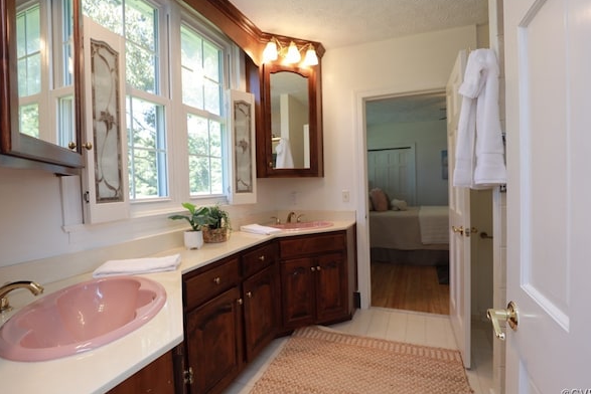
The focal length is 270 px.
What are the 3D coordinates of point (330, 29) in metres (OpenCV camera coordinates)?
(0.30, -1.40, 2.26)

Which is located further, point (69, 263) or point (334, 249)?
point (334, 249)

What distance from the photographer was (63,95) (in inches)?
40.7

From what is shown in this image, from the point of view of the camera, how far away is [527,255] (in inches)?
23.5

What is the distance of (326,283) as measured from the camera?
224cm

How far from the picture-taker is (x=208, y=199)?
2.14 meters

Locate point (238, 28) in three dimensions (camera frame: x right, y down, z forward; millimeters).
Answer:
(-437, -1293, 2091)

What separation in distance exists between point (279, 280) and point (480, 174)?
1.47 meters

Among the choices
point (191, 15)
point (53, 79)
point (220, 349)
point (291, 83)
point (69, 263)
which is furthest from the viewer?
point (291, 83)

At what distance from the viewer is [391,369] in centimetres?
175

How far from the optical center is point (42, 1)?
0.90m

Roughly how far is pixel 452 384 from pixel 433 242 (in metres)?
2.50

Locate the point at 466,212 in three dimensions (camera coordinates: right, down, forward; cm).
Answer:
(106, 10, 167)

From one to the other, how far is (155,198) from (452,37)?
8.68 ft

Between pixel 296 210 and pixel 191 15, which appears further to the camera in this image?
pixel 296 210

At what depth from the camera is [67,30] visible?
3.46 feet

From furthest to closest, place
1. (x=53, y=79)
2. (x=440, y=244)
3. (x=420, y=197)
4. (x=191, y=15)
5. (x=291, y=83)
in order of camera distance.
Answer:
1. (x=420, y=197)
2. (x=440, y=244)
3. (x=291, y=83)
4. (x=191, y=15)
5. (x=53, y=79)

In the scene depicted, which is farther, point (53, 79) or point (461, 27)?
point (461, 27)

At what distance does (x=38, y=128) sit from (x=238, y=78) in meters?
1.79

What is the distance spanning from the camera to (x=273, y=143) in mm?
2465

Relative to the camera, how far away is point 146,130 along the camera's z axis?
5.63 ft

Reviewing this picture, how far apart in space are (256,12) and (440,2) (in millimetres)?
1334

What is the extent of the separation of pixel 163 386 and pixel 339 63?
2692 mm
